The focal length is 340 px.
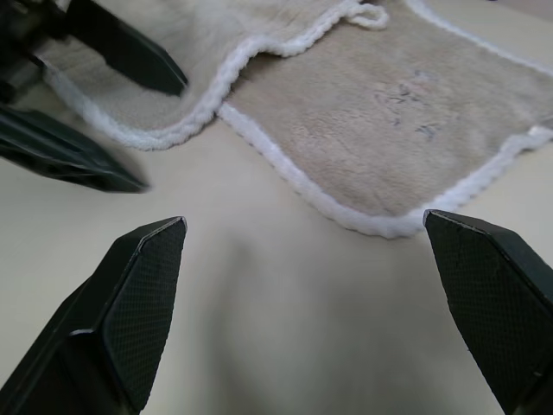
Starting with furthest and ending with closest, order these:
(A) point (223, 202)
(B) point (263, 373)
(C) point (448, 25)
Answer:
(C) point (448, 25) → (A) point (223, 202) → (B) point (263, 373)

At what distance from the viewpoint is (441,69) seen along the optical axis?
24.0 cm

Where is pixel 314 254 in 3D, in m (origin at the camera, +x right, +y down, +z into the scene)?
(0.018, 0.020, 0.142)

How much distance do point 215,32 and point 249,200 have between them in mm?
156

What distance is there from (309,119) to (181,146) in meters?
0.07

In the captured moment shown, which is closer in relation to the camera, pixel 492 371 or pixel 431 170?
pixel 492 371

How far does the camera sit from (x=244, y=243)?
143 mm

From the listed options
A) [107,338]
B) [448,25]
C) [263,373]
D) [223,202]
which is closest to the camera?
[107,338]

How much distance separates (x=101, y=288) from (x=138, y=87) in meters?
0.17

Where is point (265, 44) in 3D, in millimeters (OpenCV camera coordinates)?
(-4, -104, 216)

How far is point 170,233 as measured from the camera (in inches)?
3.57

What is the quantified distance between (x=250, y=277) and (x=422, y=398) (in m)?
0.07

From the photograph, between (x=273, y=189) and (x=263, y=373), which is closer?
(x=263, y=373)

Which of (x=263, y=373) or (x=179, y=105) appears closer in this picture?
(x=263, y=373)

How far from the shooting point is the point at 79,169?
147 millimetres

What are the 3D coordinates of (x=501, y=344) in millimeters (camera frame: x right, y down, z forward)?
(45, 27, 67)

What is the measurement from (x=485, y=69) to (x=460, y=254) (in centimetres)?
22.5

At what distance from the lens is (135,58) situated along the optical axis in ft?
0.61

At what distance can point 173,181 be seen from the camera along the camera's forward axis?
0.533 feet

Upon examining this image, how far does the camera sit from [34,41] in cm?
15.7

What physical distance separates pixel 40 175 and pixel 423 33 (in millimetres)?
292

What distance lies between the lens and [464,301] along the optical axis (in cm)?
8.0

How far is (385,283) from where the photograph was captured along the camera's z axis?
0.438 feet
